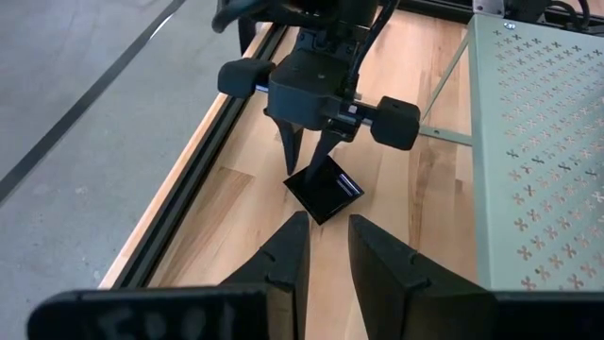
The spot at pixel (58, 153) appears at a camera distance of 1272 mm.
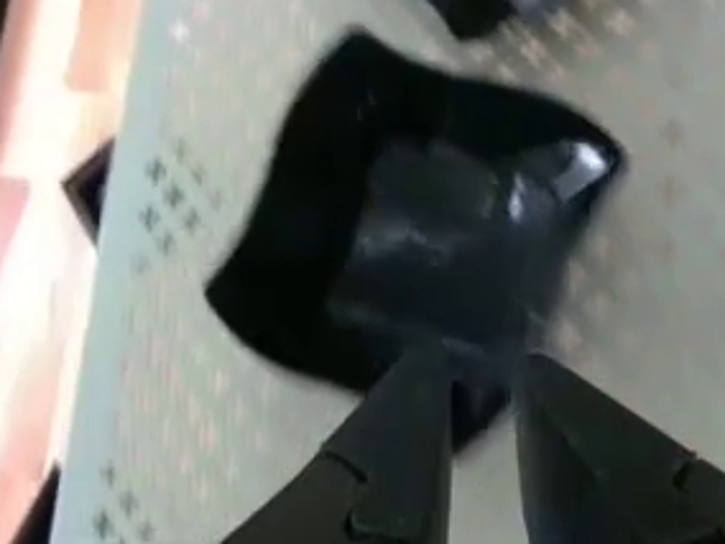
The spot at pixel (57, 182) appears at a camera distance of 479 mm.
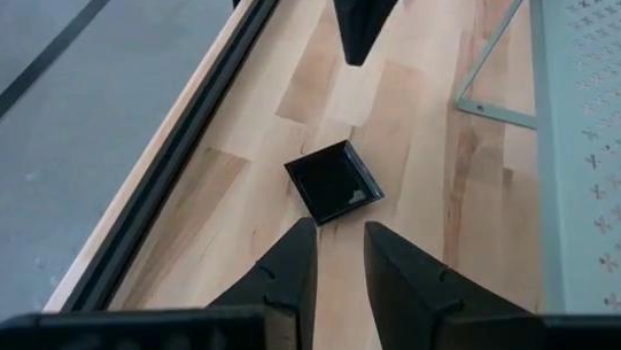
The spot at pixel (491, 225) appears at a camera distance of 313 mm.
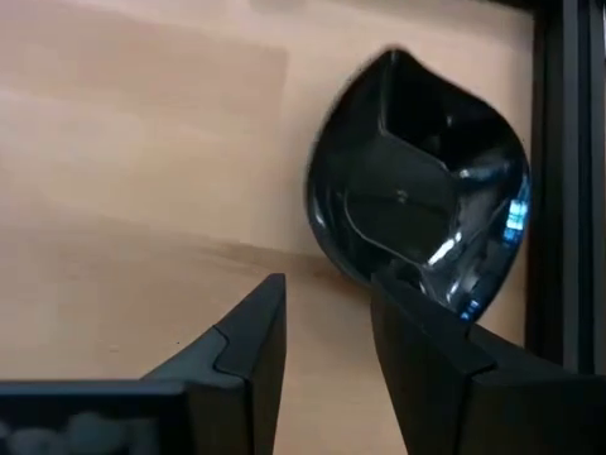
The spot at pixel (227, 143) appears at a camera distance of 169 mm.
